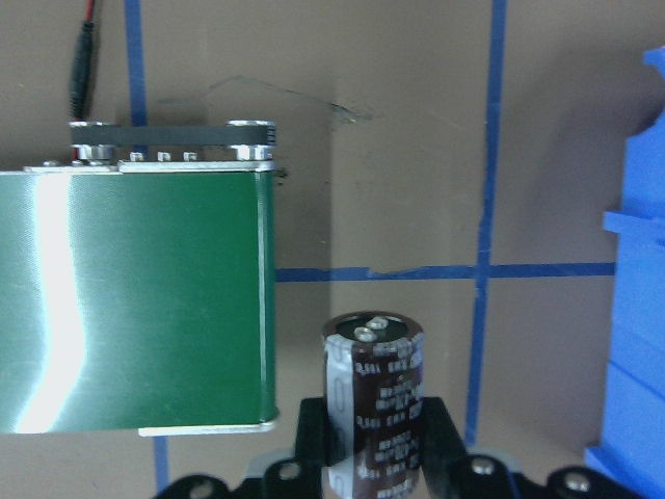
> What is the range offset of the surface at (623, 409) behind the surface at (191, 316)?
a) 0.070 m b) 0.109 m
a
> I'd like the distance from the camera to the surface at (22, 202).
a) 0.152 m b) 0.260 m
b
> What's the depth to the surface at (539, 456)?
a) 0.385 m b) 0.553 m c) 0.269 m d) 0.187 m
a
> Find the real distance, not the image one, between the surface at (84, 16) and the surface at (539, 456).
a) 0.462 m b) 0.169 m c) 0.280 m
a
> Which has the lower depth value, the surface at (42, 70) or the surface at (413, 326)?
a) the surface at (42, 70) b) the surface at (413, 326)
b
